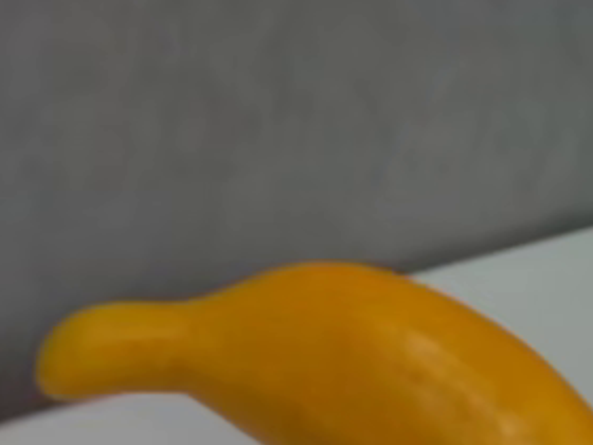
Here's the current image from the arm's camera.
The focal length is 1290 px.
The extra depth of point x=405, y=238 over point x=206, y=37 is 12.6 cm.
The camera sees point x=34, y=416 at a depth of 51.3 cm.
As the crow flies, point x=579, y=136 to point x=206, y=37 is 23.5 cm.
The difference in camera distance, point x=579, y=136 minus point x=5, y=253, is 14.3 cm.
